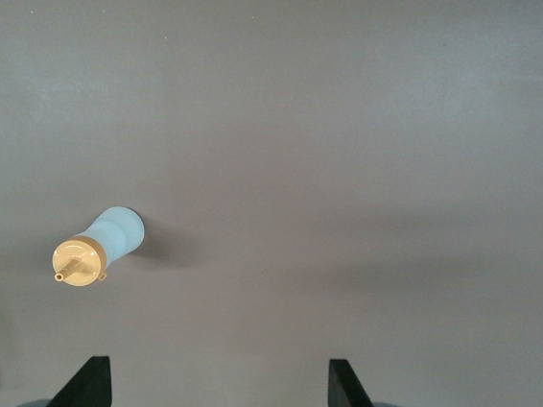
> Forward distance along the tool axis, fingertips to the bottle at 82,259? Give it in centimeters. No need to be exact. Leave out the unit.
24
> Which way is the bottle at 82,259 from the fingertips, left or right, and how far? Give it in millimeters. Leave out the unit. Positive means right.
-165
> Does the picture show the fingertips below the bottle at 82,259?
yes
